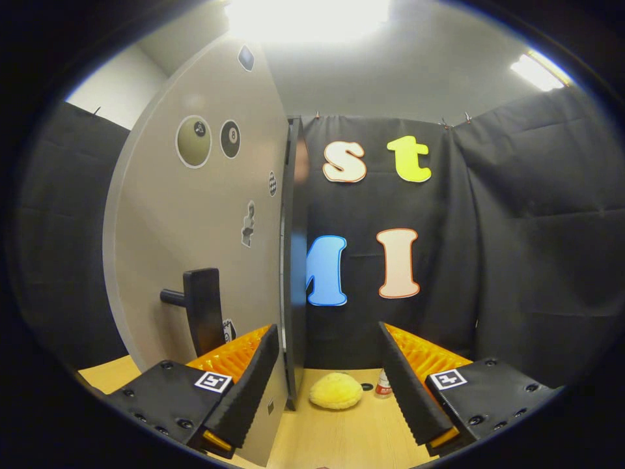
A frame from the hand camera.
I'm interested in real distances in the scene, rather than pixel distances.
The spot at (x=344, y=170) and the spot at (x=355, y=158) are 8.2cm apart.
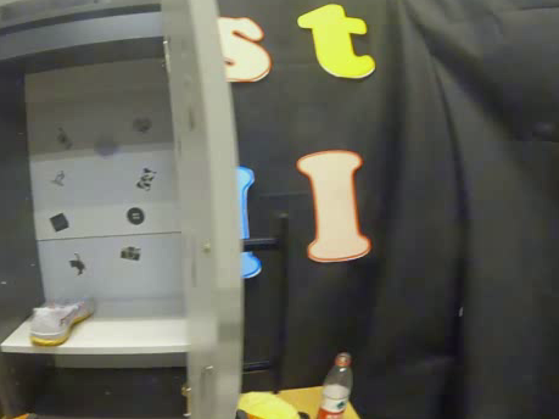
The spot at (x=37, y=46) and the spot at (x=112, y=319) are 55.5cm apart.
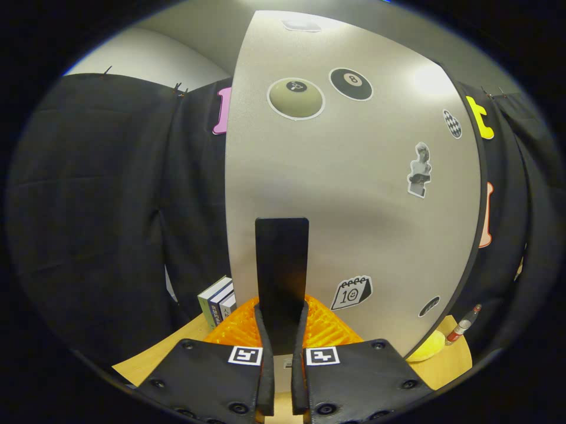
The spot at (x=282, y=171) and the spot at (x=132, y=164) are 85.2cm apart.
